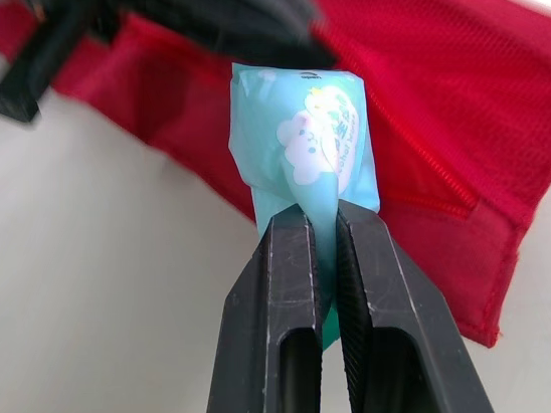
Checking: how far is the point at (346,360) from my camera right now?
74 mm
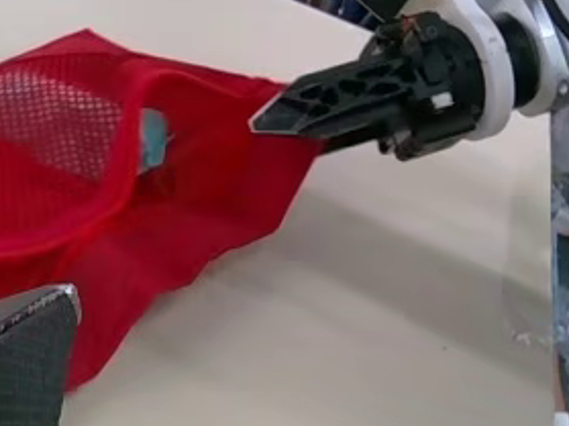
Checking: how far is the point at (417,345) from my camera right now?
341 mm
